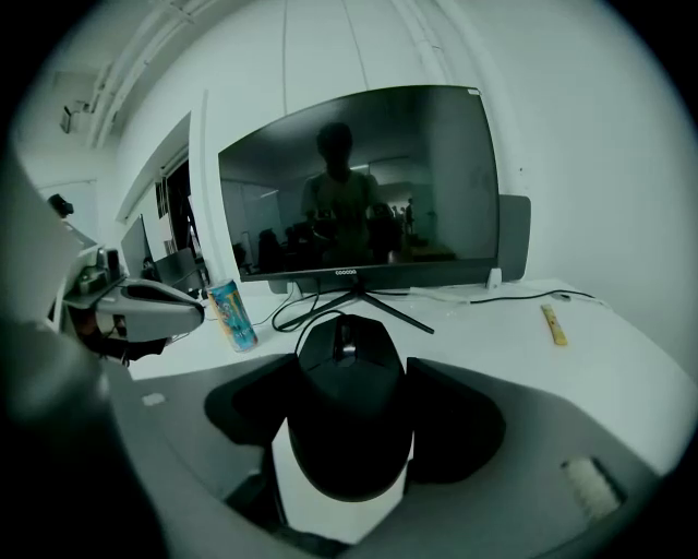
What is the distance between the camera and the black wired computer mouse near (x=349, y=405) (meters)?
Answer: 0.076
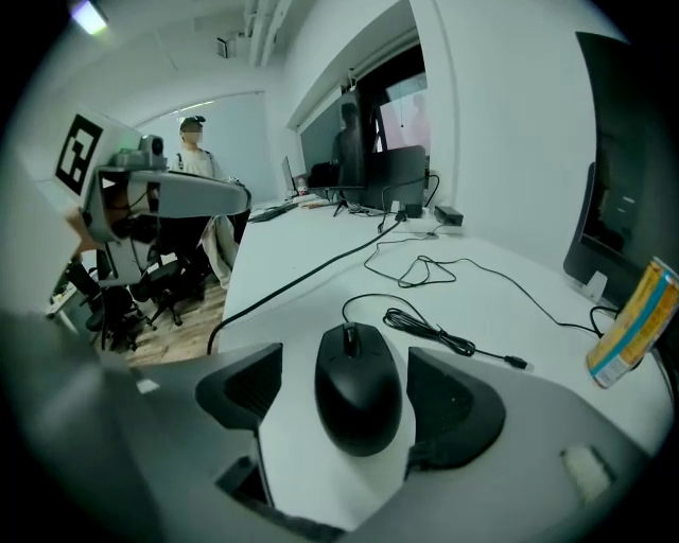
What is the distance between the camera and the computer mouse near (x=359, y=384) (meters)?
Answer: 0.086
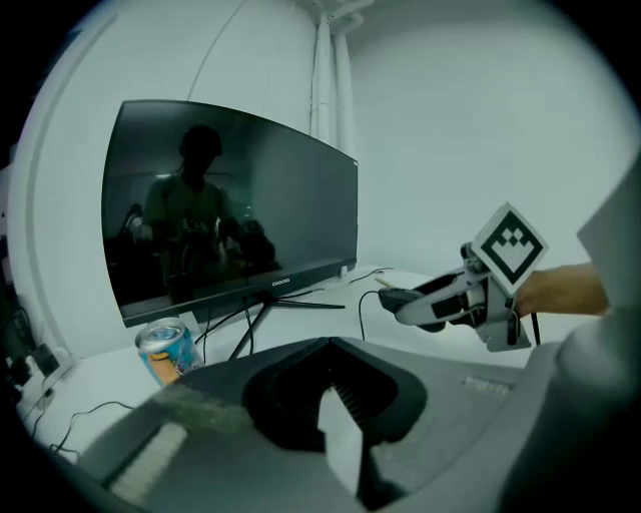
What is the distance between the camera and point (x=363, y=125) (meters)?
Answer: 0.743
